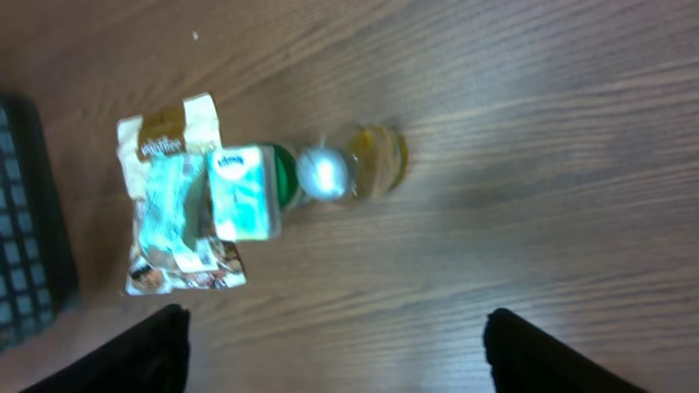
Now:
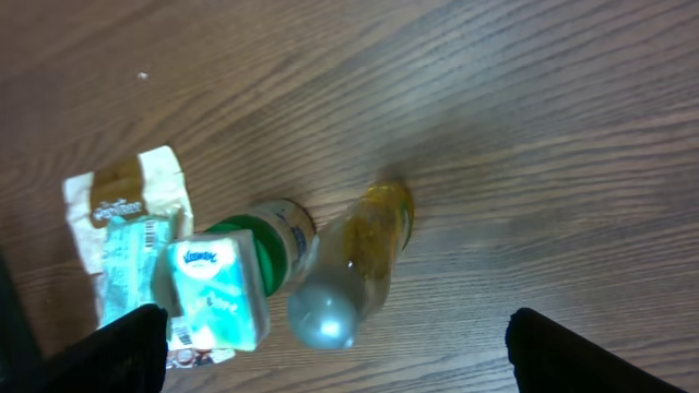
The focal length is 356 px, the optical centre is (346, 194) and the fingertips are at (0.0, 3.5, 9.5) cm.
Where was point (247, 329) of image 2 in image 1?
[262, 221]
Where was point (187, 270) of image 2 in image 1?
[221, 172]
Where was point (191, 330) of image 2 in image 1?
[217, 222]
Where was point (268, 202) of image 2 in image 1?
[288, 143]
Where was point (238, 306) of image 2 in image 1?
[258, 200]
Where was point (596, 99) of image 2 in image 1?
[561, 68]
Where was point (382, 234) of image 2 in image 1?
[373, 142]
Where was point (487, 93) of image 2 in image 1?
[474, 59]
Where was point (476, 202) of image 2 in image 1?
[459, 150]
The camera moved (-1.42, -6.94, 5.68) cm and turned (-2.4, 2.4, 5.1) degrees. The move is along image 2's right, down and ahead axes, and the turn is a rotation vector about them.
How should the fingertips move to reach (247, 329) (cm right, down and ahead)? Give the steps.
Same point in image 1: (262, 221)
Lens distortion: small
Without the rotation = (262, 221) rotated by (2.4, -2.4, -5.1) degrees = (248, 214)
Shift in y = 214 - 329 = -115 px
Pixels from centre = 214 - 194 = 20 px
Depth = (focal length * move down - pixels from centre * move ahead) / shift = (356 * (-6.94) - 20 * 5.68) / (-115) = (-2470.64 - 113.6) / (-115) = -2584.24 / (-115) = 22.5 cm
Right of the camera = (x - centre x) * depth / focal length = (247 - 346) * 22.5 / 356 = -6.3 cm
Down from the camera = (y - centre y) * depth / focal length = (329 - 194) * 22.5 / 356 = 8.5 cm
Offset = (right, down, depth) - fingertips = (-6.3, 8.5, 22.5) - (0.0, 3.5, 9.5) = (-6.3, 5.0, 13.0) cm
Between the fingers? no
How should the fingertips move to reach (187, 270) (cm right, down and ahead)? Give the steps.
Same point in image 1: (221, 172)
Lens distortion: small
Without the rotation = (221, 172) rotated by (2.4, -2.4, -5.1) degrees = (201, 169)
Shift in y = 169 - 270 = -101 px
Pixels from centre = 169 - 194 = -25 px
Depth = (focal length * move down - pixels from centre * move ahead) / shift = (356 * (-6.94) - (-25) * 5.68) / (-101) = (-2470.64 - (-142)) / (-101) = -2328.64 / (-101) = 23.1 cm
Right of the camera = (x - centre x) * depth / focal length = (187 - 346) * 23.1 / 356 = -10.3 cm
Down from the camera = (y - centre y) * depth / focal length = (270 - 194) * 23.1 / 356 = 4.9 cm
Offset = (right, down, depth) - fingertips = (-10.3, 4.9, 23.1) - (0.0, 3.5, 9.5) = (-10.3, 1.4, 13.6) cm
Between the fingers? no
